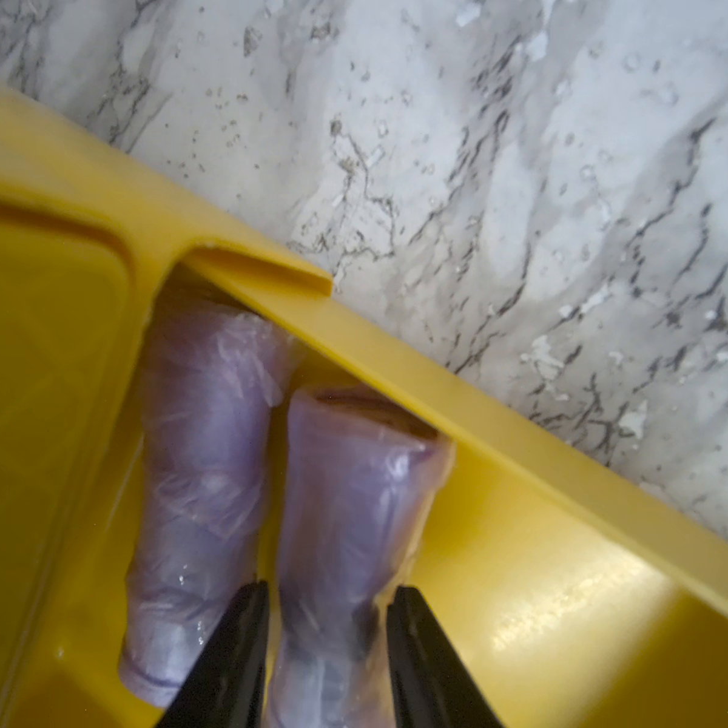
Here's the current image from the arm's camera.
Centering the claw on the purple roll at <217, 362> means moving it 2.4 centimetres left and 4.8 centimetres up.
Only counting the approach direction, the purple roll at <217, 362> is forward of the fingertip plane by 2.1 centimetres.
